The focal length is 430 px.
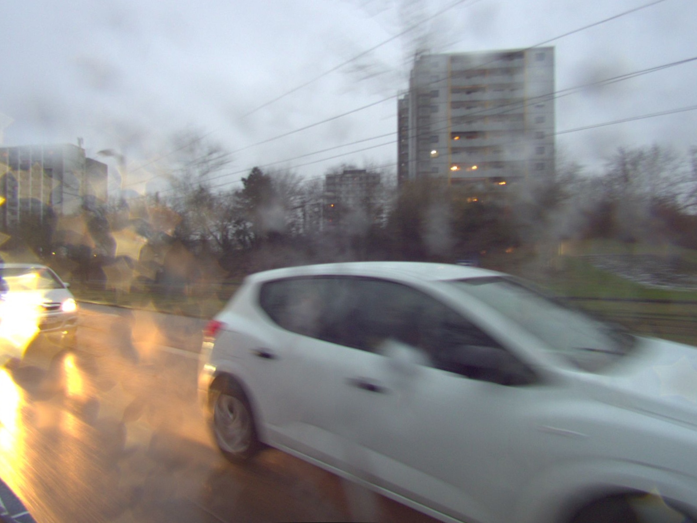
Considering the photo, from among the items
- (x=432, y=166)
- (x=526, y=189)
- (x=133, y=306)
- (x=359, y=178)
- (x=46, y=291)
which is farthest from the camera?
(x=526, y=189)

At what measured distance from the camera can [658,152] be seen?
6271 centimetres

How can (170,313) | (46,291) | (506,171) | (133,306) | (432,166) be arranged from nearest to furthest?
(432,166) < (46,291) < (170,313) < (133,306) < (506,171)

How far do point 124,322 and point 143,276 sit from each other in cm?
5770

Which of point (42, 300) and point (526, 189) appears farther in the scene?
point (526, 189)

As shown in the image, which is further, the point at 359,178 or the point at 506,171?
the point at 506,171

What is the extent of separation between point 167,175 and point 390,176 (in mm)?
12721

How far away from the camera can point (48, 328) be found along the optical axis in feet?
30.5

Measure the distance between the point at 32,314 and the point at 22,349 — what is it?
749 millimetres

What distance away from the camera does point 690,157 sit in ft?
213

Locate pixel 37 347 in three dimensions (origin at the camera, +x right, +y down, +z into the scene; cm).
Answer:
(-671, 181, 910)

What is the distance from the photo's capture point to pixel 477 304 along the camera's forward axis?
315 centimetres

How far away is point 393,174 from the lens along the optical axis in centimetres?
2372

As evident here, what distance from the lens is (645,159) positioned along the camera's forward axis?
2495 inches

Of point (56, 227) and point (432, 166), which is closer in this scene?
point (432, 166)

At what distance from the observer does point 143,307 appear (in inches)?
583

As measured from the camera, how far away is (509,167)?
265 feet

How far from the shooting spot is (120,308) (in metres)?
15.9

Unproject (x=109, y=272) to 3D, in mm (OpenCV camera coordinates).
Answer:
(-40931, 1833, 72802)

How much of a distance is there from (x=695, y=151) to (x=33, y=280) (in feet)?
265

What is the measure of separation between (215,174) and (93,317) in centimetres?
578

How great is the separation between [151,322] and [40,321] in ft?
10.0

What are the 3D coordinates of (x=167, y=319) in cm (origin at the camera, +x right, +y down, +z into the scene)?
(-543, 168, 1285)
